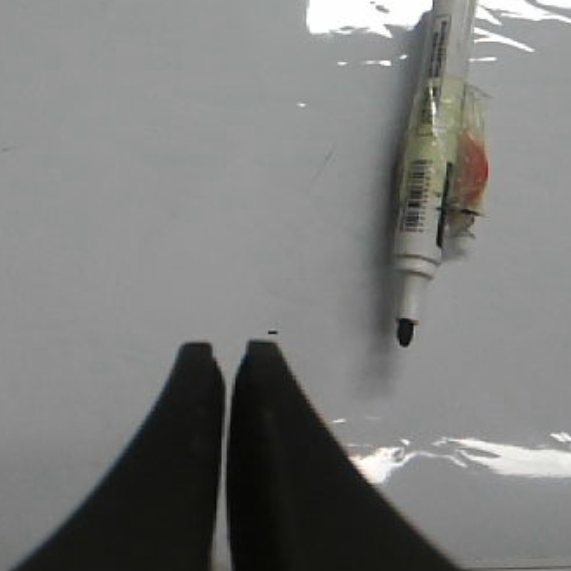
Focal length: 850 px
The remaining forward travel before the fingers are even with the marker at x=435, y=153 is 6.1 in.
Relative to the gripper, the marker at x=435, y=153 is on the right.
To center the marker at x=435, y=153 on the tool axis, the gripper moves 2.7 in right and 0.8 in down.
